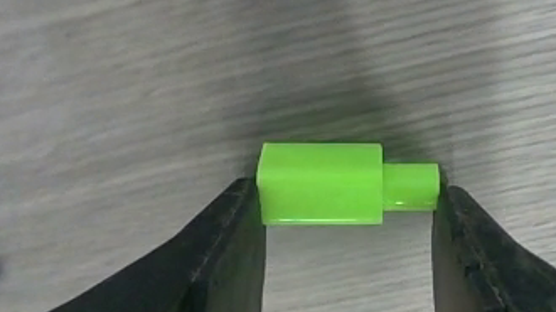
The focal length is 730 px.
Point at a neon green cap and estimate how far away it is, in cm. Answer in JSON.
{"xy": [329, 184], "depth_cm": 13.9}
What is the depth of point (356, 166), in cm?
14.0
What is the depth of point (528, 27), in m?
0.136
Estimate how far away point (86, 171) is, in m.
0.148
